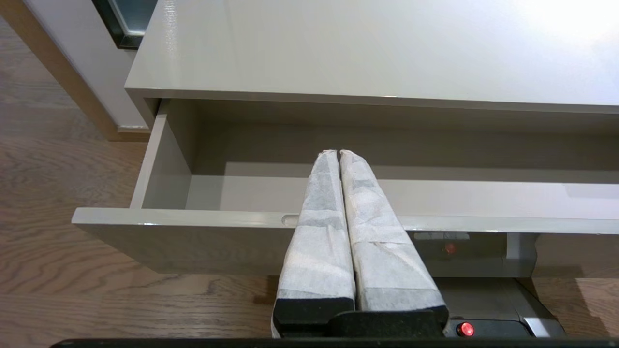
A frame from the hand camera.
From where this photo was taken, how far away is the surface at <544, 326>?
62.2 cm
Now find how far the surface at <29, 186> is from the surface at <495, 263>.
126.1 cm
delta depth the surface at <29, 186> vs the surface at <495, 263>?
51.8 cm
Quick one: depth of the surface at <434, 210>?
58.3 cm
